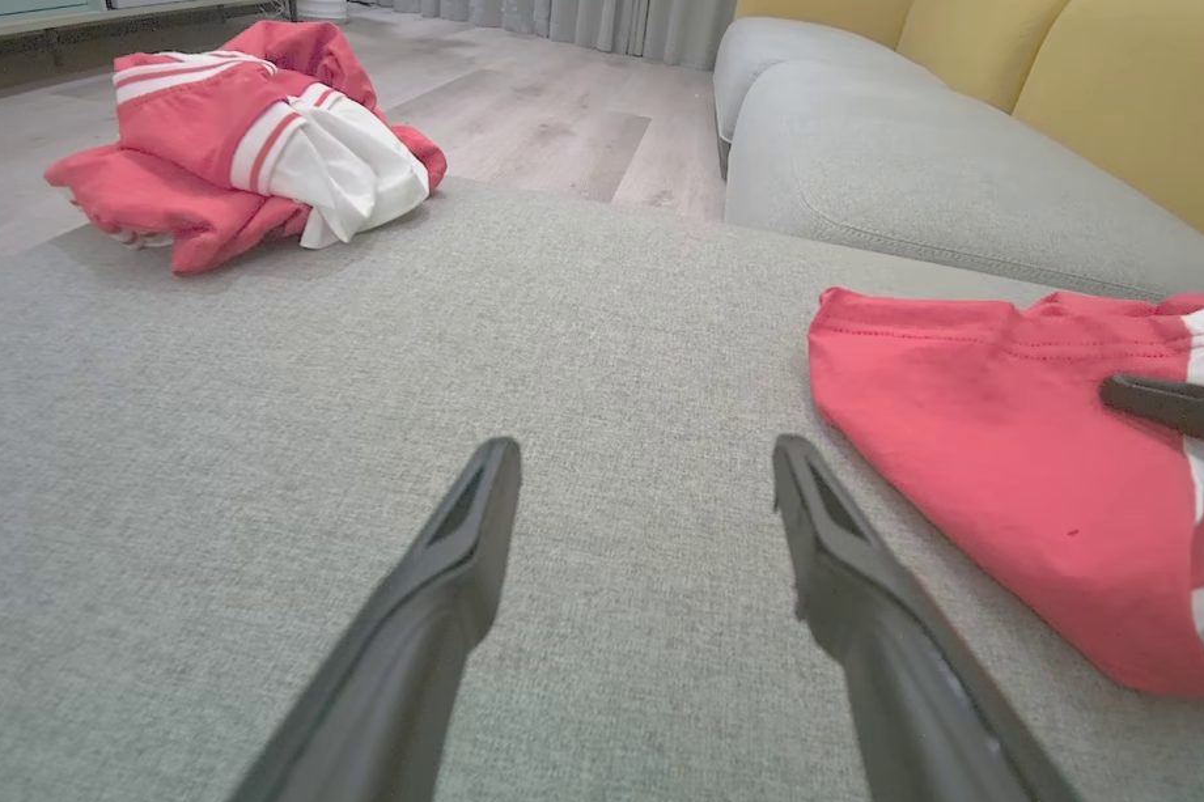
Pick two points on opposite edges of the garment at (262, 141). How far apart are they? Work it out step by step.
Physical size: about 14.8 cm
Endpoints: (68, 190), (378, 113)
Apparent size = sqrt((378 - 68)^2 + (190 - 113)^2) = 319 px
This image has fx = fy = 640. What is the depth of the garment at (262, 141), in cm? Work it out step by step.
Distance = focal length * physical size / apparent size = 640 * 14.8 / 319 = 29.7 cm
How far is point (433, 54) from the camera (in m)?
2.577
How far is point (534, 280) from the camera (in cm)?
30.4
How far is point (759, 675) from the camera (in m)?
0.164
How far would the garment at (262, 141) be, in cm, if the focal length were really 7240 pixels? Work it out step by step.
Distance = focal length * physical size / apparent size = 7240 * 14.8 / 319 = 335.9 cm
